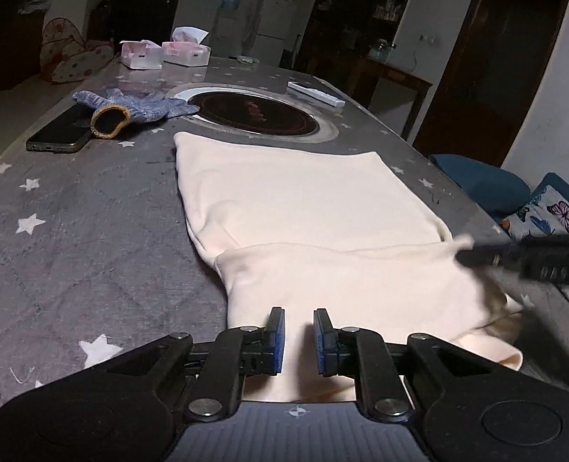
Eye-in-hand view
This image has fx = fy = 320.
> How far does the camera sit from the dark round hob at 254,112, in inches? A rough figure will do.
21 inches
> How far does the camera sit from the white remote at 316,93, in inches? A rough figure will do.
29 inches
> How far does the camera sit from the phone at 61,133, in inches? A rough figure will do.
12 inches
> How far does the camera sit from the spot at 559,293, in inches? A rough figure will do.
13 inches
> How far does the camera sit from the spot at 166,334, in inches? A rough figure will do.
6 inches
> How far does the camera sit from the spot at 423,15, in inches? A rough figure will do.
89 inches
